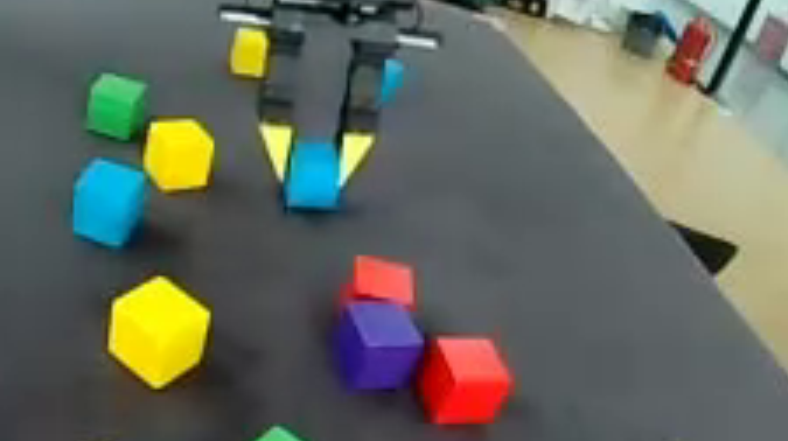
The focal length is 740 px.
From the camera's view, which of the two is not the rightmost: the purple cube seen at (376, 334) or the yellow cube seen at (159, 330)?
The yellow cube.
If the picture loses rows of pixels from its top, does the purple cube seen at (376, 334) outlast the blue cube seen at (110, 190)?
Yes.
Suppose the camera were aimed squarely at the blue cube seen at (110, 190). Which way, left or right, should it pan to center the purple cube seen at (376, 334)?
Right.
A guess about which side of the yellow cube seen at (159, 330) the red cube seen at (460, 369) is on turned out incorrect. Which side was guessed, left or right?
Left.
